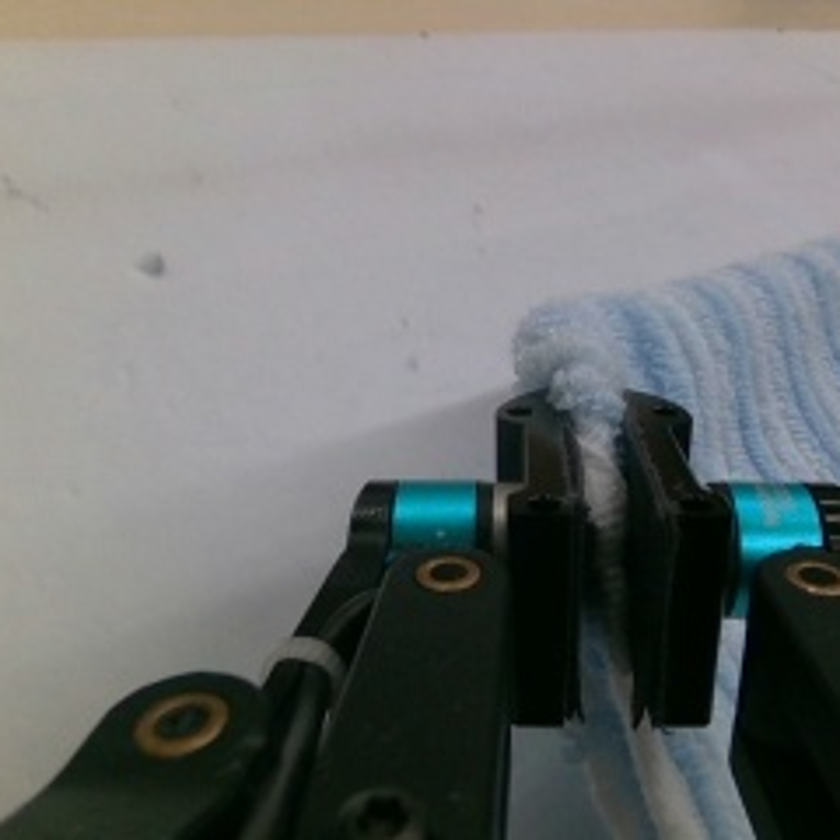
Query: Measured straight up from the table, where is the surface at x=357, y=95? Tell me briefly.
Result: It's 0 millimeters up.
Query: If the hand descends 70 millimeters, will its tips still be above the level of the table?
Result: no
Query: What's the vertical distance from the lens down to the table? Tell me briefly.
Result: The camera is at 121 millimeters.
